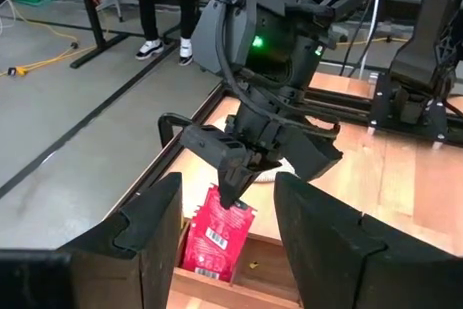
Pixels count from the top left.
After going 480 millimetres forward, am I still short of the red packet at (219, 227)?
no
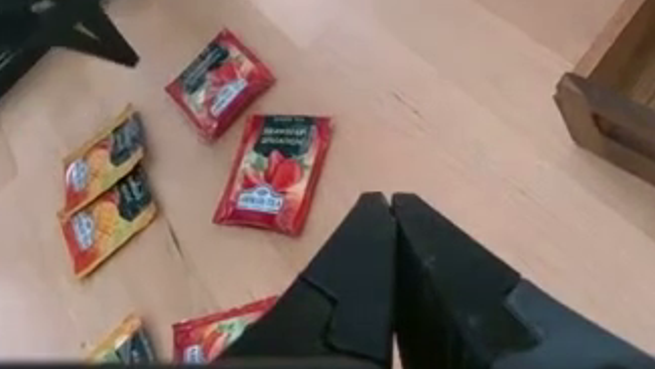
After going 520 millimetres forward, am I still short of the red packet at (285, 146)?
no
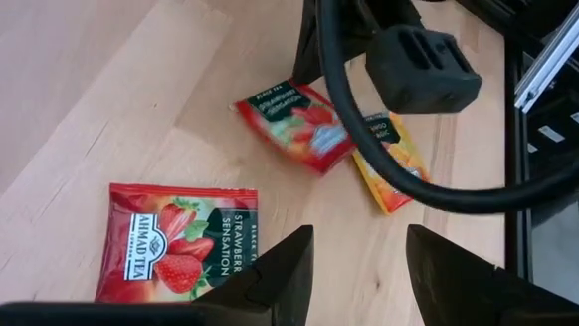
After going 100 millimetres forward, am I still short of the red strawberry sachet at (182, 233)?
no
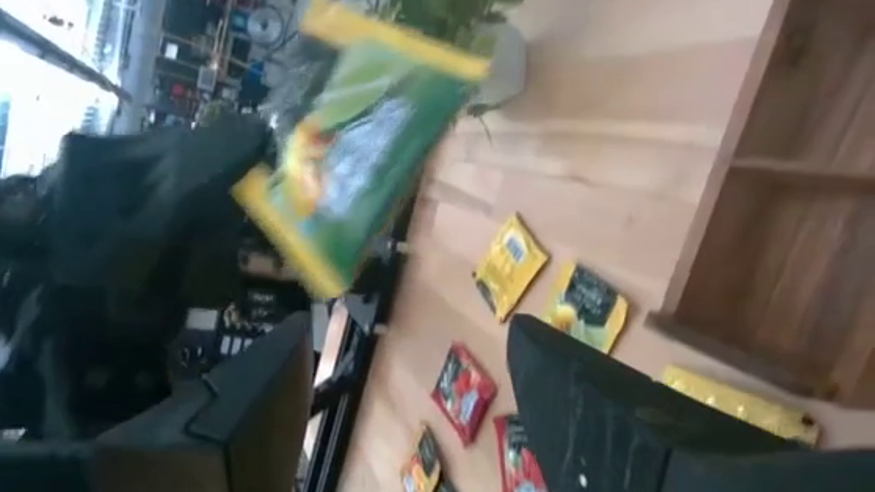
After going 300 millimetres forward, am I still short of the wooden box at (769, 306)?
no
